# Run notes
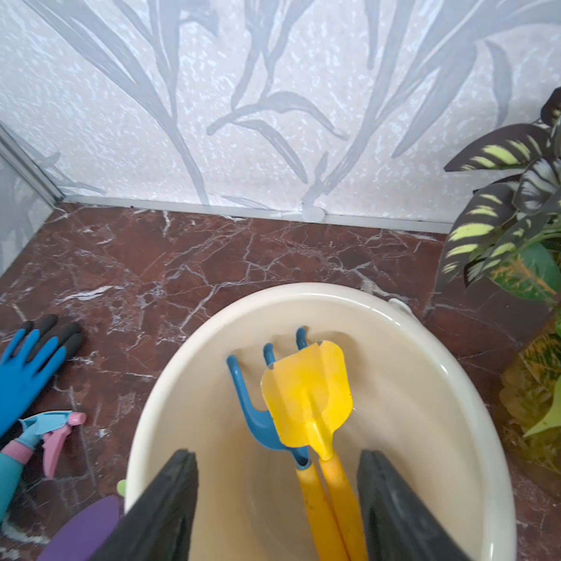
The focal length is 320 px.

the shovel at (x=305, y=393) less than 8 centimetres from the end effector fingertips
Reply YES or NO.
NO.

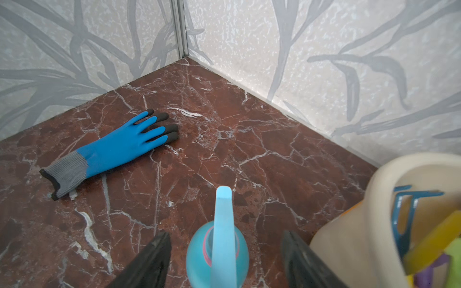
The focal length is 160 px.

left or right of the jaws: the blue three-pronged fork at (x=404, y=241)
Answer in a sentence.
With the gripper as reference, the blue three-pronged fork at (x=404, y=241) sits to the right.

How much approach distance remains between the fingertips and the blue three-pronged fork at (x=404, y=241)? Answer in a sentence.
The fingertips would draw level with the blue three-pronged fork at (x=404, y=241) after a forward move of 5.8 centimetres.

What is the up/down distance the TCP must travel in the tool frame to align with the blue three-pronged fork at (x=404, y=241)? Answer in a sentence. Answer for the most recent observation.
In the eye-in-hand camera, the up/down gap between the gripper's aim and the blue three-pronged fork at (x=404, y=241) is 8.5 centimetres down.

